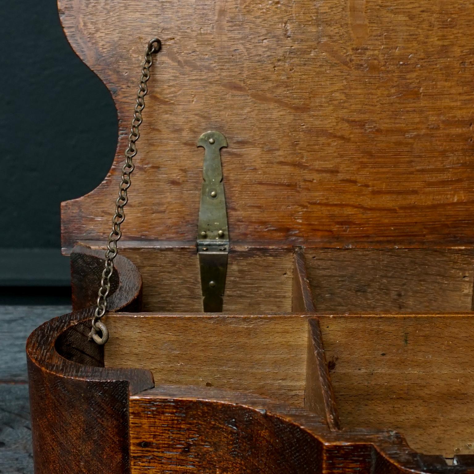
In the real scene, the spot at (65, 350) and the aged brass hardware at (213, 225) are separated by 134mm, point to point.
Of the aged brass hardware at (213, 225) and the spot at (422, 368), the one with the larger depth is the aged brass hardware at (213, 225).
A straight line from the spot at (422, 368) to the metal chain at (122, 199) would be 160mm long.
